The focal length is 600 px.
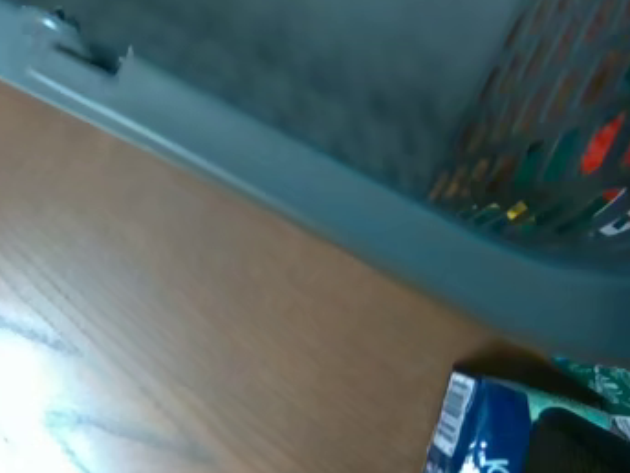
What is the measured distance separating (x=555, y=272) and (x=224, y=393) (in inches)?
11.57

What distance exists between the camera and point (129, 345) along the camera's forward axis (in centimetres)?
37.6

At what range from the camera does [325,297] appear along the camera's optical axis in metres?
0.395

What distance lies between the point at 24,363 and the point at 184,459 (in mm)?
123

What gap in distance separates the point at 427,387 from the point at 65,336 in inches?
9.37

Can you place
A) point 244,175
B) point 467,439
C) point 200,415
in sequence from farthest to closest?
point 200,415
point 467,439
point 244,175

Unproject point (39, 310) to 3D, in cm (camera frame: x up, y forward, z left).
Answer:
(-5.0, 37.0, 18.3)

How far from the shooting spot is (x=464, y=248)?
12.0cm

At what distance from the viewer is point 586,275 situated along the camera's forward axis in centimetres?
12.4

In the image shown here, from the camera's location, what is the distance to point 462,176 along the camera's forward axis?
0.362 metres

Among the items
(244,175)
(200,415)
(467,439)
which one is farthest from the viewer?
(200,415)

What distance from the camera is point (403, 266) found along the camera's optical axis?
119 millimetres

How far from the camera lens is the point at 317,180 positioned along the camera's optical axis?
0.117m

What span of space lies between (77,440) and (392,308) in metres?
0.223

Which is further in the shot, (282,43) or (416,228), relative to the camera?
(282,43)

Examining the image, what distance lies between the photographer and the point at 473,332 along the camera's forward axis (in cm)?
40.4

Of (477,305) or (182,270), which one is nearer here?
(477,305)

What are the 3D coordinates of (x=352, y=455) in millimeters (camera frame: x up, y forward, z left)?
(-140, 388, -22)

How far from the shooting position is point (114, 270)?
0.378 m

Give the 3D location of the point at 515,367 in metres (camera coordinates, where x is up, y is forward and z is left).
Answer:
(-0.083, 0.404, -0.123)

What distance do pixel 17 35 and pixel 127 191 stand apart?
0.278 meters

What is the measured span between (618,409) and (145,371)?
0.282 m

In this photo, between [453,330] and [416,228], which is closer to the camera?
[416,228]
